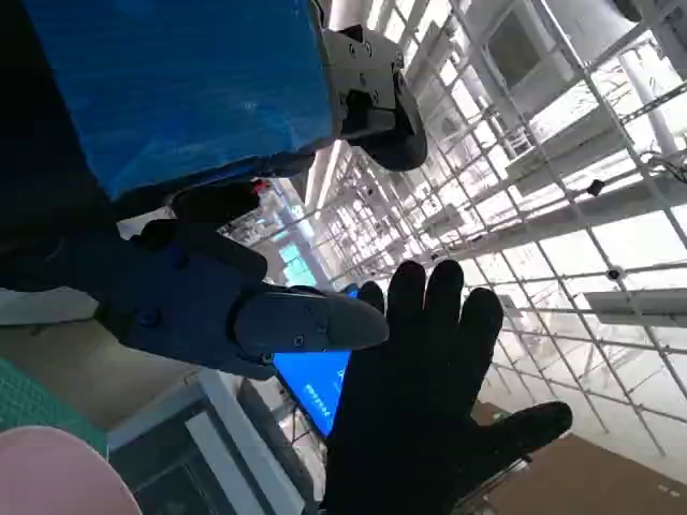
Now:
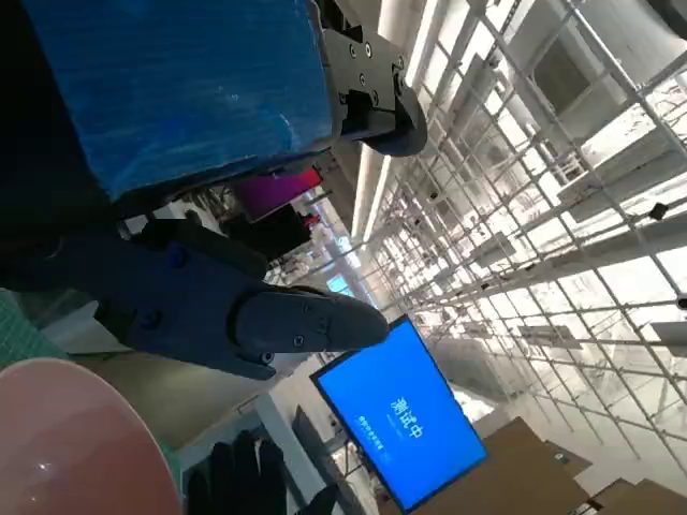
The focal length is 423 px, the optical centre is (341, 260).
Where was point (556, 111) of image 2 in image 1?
[508, 84]
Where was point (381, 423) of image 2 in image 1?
[327, 390]
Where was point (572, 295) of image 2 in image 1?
[515, 266]
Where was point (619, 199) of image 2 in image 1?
[562, 174]
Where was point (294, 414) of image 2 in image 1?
[240, 385]
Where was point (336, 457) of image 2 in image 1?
[283, 425]
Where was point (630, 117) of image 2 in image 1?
[576, 94]
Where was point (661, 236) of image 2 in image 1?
[597, 211]
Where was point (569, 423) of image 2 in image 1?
[507, 385]
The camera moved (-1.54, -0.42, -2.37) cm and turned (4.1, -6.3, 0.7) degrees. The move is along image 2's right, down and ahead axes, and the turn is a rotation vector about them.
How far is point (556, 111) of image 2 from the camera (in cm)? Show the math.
In image 1: (508, 84)
Lens distortion: small
With the camera's turn undone = (508, 84) rotated by (-4.1, 6.3, -0.7) degrees = (557, 108)
Parallax in y = 108 - 111 = -3 px, too small to triangulate
Depth by eye ≈ 293.0 cm
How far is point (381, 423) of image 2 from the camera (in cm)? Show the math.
In image 1: (327, 390)
Lens distortion: small
With the camera's turn undone = (327, 390) rotated by (-4.1, 6.3, -0.7) degrees = (376, 424)
Parallax in x = 376 - 381 = -5 px, too small to triangulate
Depth by eye ≈ 113.1 cm
